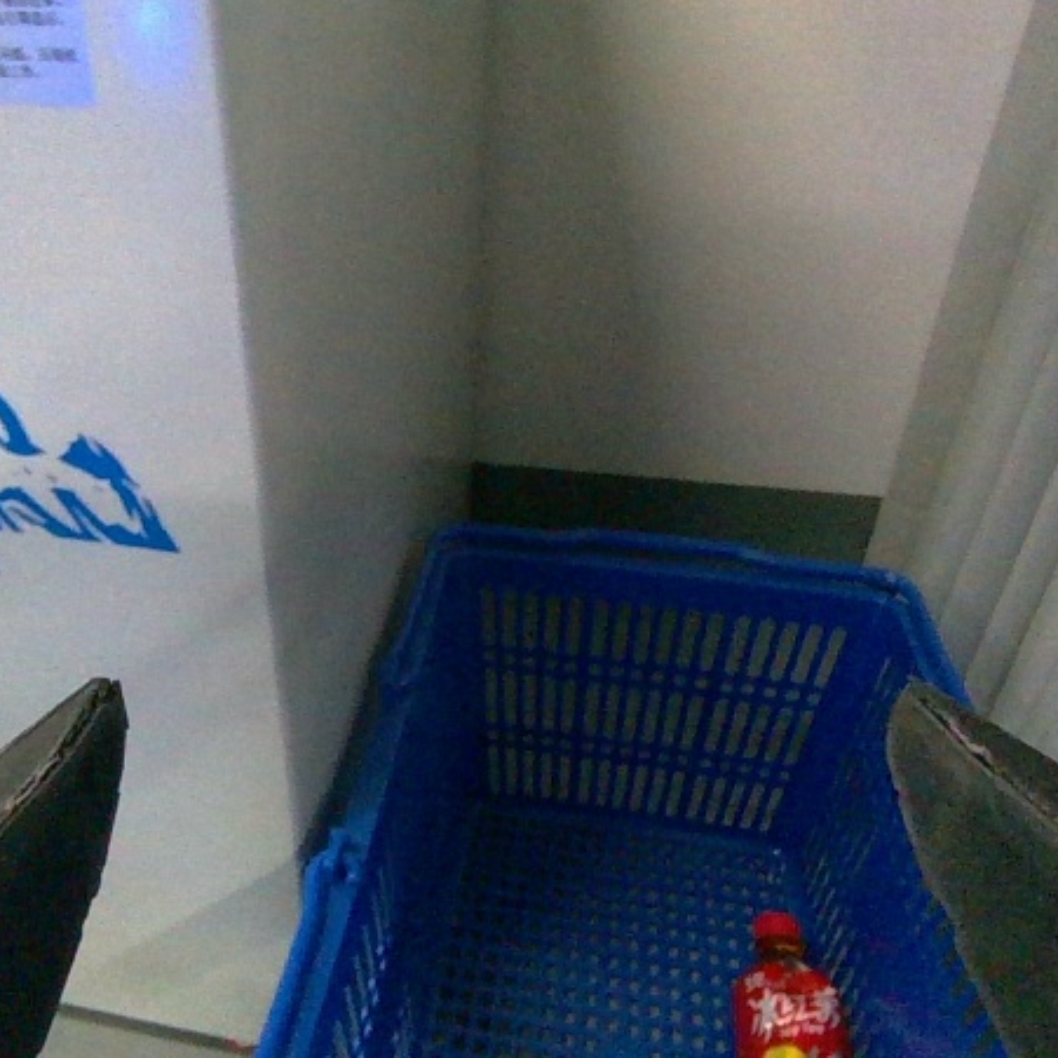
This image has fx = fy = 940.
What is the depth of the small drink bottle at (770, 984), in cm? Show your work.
Real size ≈ 6.0 cm
Edges: (735, 984), (831, 984)
Apparent size = 831 - 735 = 96 px
Depth = focal length * real size / apparent size = 940 * 6.0 / 96 = 58.8 cm
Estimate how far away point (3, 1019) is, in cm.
7.8
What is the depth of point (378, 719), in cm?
51.9
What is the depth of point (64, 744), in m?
0.086
